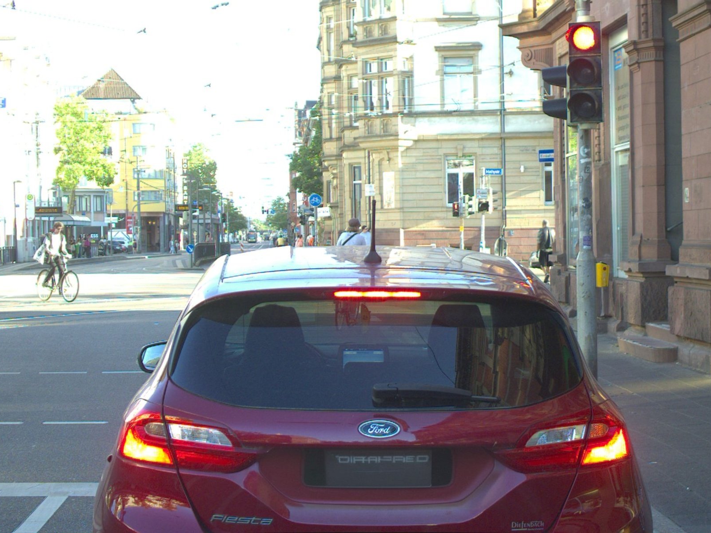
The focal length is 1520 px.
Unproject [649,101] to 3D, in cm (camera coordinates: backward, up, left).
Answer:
(-1763, 190, -341)

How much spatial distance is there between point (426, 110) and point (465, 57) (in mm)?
2667

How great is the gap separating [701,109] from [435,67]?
4770cm

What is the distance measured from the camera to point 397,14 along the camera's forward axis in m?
62.8

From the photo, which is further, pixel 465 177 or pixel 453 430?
pixel 465 177

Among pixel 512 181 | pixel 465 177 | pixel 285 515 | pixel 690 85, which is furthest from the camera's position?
pixel 465 177

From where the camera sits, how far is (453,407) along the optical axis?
4183 mm

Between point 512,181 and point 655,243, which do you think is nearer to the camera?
point 655,243

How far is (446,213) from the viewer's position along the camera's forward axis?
62754 millimetres

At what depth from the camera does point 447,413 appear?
13.8ft

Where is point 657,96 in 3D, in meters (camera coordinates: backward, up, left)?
(-17.27, 1.92, -3.44)

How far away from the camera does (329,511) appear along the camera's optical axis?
420cm

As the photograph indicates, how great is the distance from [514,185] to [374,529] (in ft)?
193

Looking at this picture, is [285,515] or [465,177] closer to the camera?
[285,515]

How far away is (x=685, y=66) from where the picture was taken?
17.2 meters

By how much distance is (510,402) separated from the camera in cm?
424

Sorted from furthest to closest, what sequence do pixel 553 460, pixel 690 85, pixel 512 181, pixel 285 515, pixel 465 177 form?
pixel 465 177, pixel 512 181, pixel 690 85, pixel 553 460, pixel 285 515

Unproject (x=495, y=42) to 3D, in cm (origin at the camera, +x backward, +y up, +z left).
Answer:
(-6235, 912, -574)

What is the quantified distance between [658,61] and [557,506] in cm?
1378

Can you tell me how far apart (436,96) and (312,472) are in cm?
5901

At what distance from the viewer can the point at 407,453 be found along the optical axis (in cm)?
414

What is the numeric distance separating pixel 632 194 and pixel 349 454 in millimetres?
16054

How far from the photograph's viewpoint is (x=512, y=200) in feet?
205
